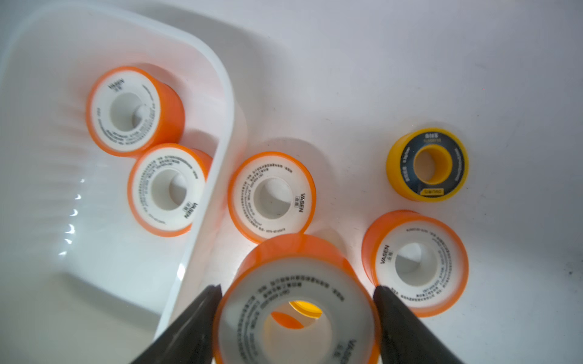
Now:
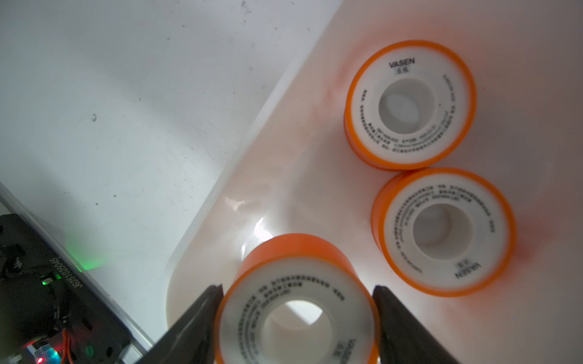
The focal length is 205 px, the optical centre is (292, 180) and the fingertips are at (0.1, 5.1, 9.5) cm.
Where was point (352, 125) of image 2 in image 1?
[96, 135]
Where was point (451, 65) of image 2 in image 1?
[144, 78]
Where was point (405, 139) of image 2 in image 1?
[131, 134]
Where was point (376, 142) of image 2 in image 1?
[114, 142]
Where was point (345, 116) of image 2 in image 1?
[89, 129]
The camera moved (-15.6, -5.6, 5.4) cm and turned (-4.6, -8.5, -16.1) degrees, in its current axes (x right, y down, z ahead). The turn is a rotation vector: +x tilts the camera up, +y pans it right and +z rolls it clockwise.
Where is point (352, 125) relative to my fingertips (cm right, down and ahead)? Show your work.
In image 1: (96, 135)
Lens distortion: small
Corrected for the turn = (96, 135) rotated by (4.6, 8.5, 16.1) degrees = (162, 79)
Shift in x = 162 - 352 = -190 px
Pixels from centre = 162 - 292 = -130 px
Depth = (focal length * move right - pixels from centre * move ahead) / shift = (205 * (-15.6) - (-130) * 5.4) / (-190) = (-3198 - (-702)) / (-190) = -2496 / (-190) = 13.1 cm
Right of the camera ~ 3.8 cm
Down from the camera ~ -3.4 cm
Offset = (right, down, depth) - fingertips = (3.8, -3.4, 13.1) - (0.1, 5.1, 9.5) = (3.7, -8.5, 3.6) cm
Between the fingers? no
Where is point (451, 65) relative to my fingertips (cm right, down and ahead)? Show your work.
In image 1: (144, 78)
Lens distortion: small
Corrected for the turn = (144, 78) rotated by (4.6, 8.5, 16.1) degrees = (214, 34)
Shift in x = 214 - 451 = -237 px
Pixels from centre = 214 - 292 = -78 px
Depth = (focal length * move right - pixels from centre * move ahead) / shift = (205 * (-15.6) - (-78) * 5.4) / (-237) = (-3198 - (-421.2)) / (-237) = -2776.8 / (-237) = 11.7 cm
Right of the camera ~ 9.1 cm
Down from the camera ~ -6.2 cm
Offset = (right, down, depth) - fingertips = (9.1, -6.2, 11.7) - (0.1, 5.1, 9.5) = (9.0, -11.3, 2.2) cm
Between the fingers? no
